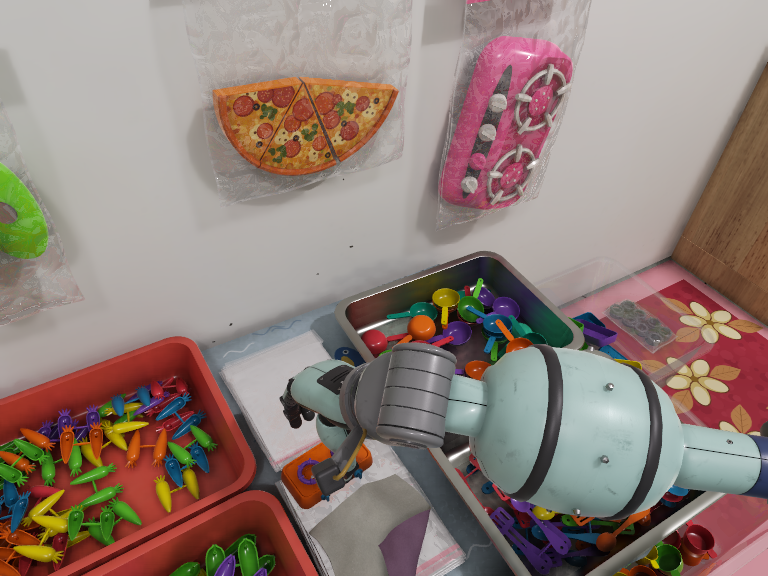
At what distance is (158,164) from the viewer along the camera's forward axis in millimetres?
609

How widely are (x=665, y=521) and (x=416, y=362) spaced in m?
0.357

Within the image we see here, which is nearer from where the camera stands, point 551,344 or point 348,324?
point 348,324

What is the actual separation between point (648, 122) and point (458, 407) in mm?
828

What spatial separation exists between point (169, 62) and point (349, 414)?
0.370 metres

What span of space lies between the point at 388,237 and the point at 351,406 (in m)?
0.425

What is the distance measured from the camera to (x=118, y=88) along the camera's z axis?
0.543 metres

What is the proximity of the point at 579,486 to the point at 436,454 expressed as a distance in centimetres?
25.5

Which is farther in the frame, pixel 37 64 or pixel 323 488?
pixel 37 64

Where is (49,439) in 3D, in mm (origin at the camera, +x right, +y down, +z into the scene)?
(-382, 173, 666)

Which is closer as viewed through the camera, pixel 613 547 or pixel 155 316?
pixel 613 547

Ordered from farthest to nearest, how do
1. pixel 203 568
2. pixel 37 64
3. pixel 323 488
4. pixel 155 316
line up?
1. pixel 155 316
2. pixel 203 568
3. pixel 37 64
4. pixel 323 488

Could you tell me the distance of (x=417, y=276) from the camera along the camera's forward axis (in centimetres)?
84.0

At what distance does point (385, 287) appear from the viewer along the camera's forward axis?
820 mm

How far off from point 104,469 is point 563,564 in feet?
1.661

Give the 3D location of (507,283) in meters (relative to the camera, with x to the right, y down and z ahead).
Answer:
(0.184, -0.007, 0.869)

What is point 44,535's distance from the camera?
57.9 cm

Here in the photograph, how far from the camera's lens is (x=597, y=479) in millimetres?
388

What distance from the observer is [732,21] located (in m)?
0.976

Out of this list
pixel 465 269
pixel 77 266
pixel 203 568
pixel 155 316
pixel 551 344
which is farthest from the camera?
pixel 465 269

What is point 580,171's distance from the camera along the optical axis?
3.333 feet

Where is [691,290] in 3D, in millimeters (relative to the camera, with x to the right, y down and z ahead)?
(709, 6, 1345)

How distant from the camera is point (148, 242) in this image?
66.0cm
